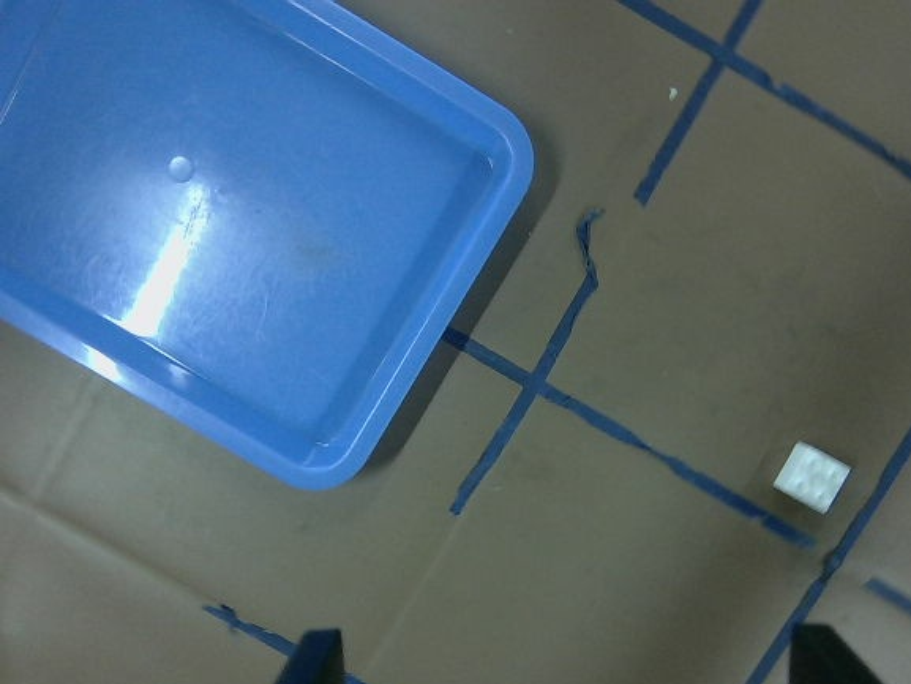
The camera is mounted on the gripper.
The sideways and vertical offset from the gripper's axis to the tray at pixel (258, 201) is 17.3 cm left and 14.3 cm up.
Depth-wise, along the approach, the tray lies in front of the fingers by 32.1 cm.
